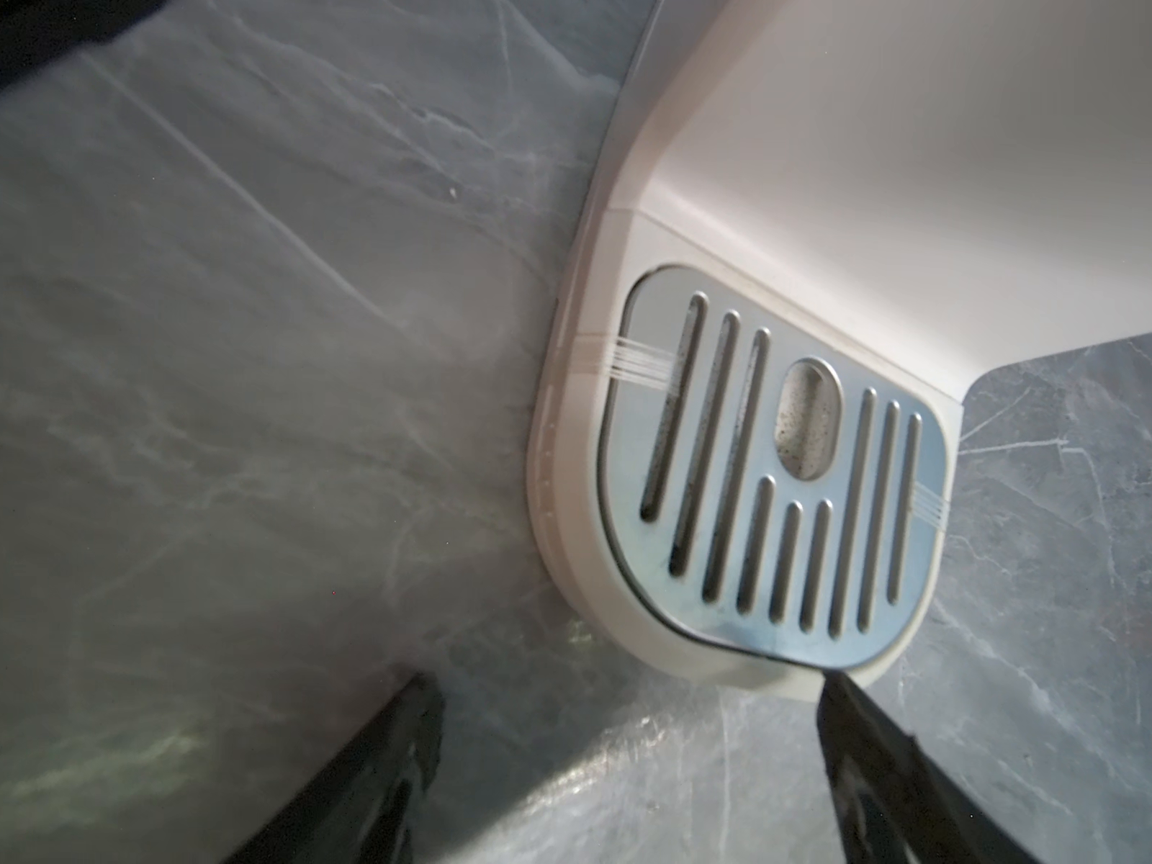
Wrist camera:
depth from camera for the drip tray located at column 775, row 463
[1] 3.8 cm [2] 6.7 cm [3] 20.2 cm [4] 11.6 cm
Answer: [4] 11.6 cm
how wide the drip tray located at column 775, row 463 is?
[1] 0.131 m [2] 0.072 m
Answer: [2] 0.072 m
